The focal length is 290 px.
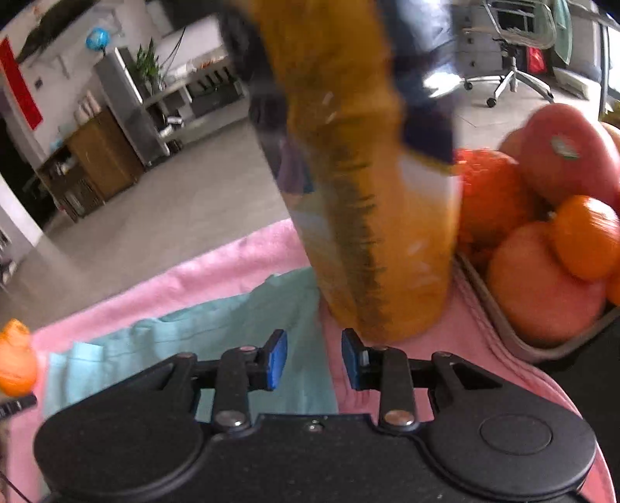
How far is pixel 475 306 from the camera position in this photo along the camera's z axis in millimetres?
177

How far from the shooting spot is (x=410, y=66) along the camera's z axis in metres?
0.07

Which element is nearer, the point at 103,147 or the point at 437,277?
the point at 437,277

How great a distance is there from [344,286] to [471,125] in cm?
139.3

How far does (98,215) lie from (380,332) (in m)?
2.28

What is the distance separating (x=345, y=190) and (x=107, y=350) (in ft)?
0.97

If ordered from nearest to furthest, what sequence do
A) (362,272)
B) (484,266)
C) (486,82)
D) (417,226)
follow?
1. (417,226)
2. (362,272)
3. (484,266)
4. (486,82)

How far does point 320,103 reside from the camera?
0.08 meters

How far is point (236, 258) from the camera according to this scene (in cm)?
27.3

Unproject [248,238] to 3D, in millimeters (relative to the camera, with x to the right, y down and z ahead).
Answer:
(-69, -30, 289)

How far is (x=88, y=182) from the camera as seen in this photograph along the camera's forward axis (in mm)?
1575

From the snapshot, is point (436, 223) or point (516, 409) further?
point (436, 223)

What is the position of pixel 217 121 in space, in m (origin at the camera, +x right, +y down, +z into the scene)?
(-0.699, -1.029, 1.763)

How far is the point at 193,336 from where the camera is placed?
0.23 m

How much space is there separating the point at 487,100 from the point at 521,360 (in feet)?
5.48

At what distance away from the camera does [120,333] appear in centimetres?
25.5

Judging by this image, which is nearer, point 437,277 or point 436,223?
point 436,223

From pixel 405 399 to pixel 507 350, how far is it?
13.6cm

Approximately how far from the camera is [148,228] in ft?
4.08

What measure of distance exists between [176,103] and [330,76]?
6.902 feet

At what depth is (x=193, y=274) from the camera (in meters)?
0.28

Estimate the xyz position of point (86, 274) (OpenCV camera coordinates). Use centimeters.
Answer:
(-125.2, 3.6, 120.1)

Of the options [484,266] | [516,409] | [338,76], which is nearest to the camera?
[516,409]
